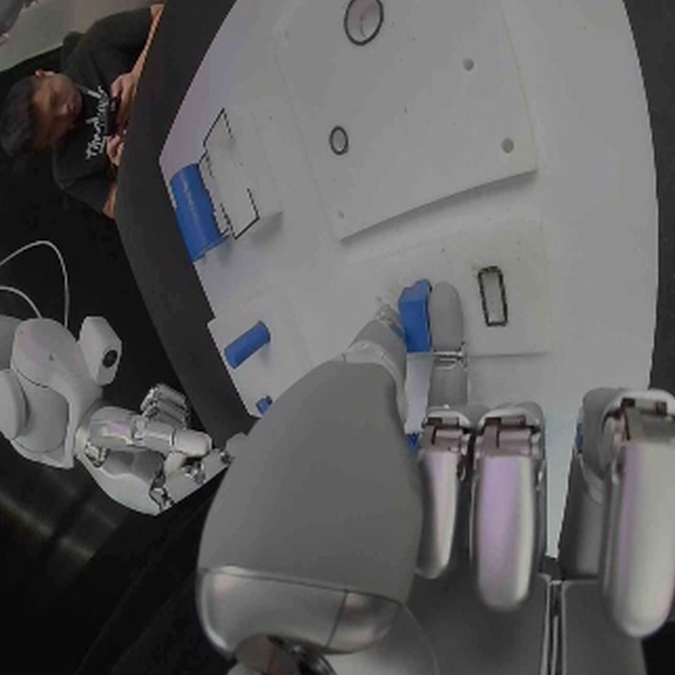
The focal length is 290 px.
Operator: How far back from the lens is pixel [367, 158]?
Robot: 14.0cm
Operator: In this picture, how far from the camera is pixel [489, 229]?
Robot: 11.4cm
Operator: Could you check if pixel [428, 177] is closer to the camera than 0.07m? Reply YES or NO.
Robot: NO
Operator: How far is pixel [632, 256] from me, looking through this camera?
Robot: 7.7cm
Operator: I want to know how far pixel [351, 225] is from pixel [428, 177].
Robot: 5.3cm
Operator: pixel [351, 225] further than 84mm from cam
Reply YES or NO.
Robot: YES
